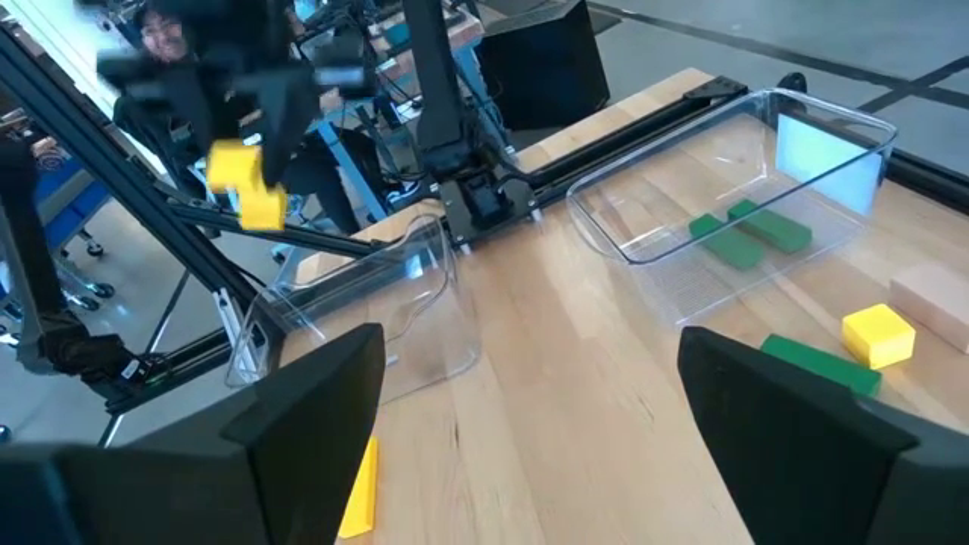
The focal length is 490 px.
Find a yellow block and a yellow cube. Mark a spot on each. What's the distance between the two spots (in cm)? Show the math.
Yellow block: pixel (233, 158), depth ≈ 31.8 cm
Yellow cube: pixel (875, 332), depth ≈ 33.7 cm
Difference in the image plane ≈ 45.6 cm
Depth difference = 33.7 - 31.8 = 1.9 cm
Straight-line distance = √(difference in the image plane² + depth difference²) = √(45.6² + 1.9²) = 45.6 cm
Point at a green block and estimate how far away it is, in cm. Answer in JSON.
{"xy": [845, 370], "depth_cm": 34.1}
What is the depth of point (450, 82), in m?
0.593
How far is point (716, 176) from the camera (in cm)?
56.6
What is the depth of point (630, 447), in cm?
37.4
